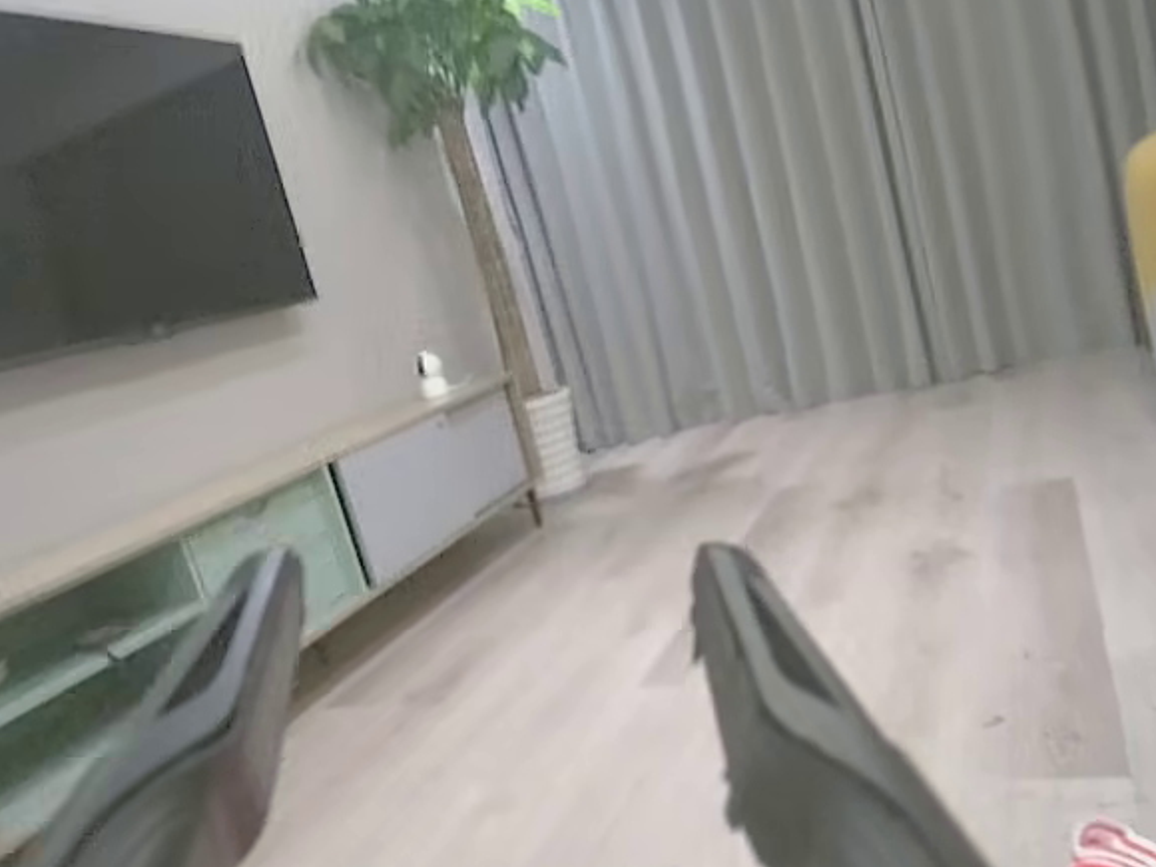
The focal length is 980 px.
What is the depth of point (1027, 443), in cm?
245.0
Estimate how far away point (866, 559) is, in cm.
202.0
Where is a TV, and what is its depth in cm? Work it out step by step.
Location: (42, 148)
Endpoints: (6, 13), (86, 346)
Apparent size = sqrt((86 - 6)^2 + (346 - 13)^2) = 342 px
Actual size: about 71.3 cm
Depth = focal length * actual size / apparent size = 980 * 71.3 / 342 = 204.3 cm
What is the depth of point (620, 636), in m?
2.018
